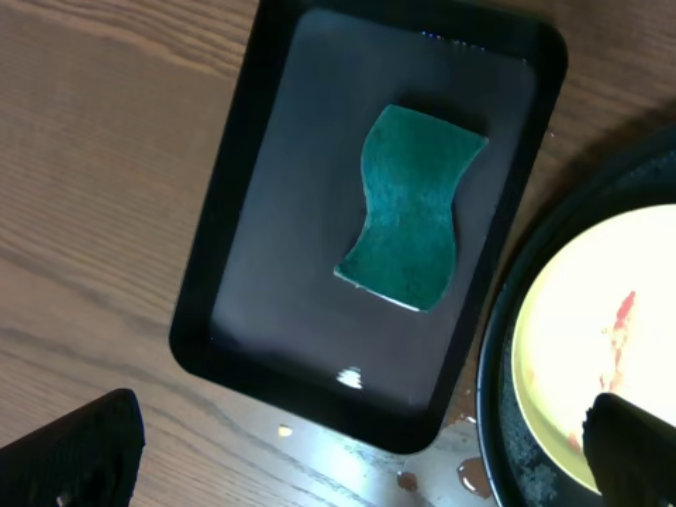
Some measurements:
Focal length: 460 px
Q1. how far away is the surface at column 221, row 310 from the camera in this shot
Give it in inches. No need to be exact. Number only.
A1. 14

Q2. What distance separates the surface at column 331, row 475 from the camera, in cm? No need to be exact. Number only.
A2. 34

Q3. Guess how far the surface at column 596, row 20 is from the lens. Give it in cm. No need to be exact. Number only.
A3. 28

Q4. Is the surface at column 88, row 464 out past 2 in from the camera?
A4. Yes

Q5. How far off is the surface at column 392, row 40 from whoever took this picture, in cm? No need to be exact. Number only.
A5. 31

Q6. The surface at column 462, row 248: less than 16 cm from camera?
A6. No

